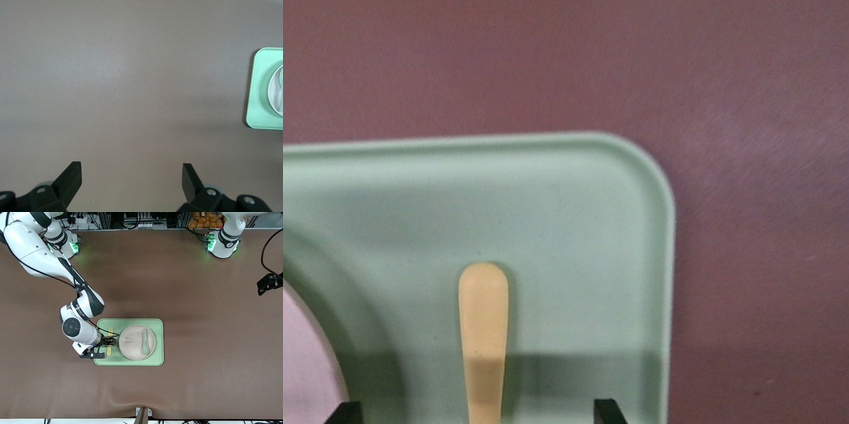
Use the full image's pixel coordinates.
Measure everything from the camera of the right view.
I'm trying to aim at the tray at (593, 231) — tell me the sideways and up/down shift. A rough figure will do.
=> right by 2 in, up by 3 in
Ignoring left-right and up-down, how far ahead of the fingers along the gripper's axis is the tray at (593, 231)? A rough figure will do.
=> 1 in
